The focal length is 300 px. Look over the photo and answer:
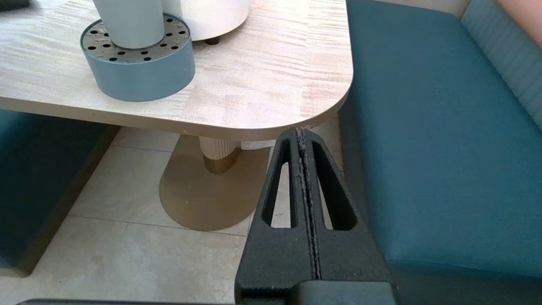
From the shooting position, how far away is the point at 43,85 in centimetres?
33.7

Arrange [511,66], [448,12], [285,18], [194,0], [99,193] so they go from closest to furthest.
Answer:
[194,0] → [285,18] → [511,66] → [99,193] → [448,12]

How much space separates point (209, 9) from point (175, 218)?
2.704 feet

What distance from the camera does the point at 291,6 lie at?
523mm

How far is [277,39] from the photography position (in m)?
0.444

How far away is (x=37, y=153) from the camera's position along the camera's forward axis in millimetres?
812

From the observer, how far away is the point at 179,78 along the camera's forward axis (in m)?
0.348

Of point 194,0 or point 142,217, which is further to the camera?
point 142,217

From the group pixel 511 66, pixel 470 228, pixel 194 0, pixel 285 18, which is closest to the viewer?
pixel 194 0

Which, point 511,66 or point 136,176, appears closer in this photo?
point 511,66

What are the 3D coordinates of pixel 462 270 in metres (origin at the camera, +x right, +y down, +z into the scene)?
(0.360, 0.222, 0.555)

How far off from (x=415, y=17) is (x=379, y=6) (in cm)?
15.3

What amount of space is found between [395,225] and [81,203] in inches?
41.05

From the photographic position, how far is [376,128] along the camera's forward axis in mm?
765

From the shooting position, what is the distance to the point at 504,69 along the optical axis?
0.950 m

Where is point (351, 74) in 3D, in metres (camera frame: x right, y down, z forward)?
(0.104, -0.101, 0.388)

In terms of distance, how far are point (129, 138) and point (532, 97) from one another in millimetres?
1423

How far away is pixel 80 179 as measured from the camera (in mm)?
1035

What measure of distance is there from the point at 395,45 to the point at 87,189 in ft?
4.031

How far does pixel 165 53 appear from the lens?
324 millimetres

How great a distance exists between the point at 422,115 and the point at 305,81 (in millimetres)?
557

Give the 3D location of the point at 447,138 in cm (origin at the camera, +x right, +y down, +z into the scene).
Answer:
(44.1, -3.4, 74.5)

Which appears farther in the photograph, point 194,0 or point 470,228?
point 470,228
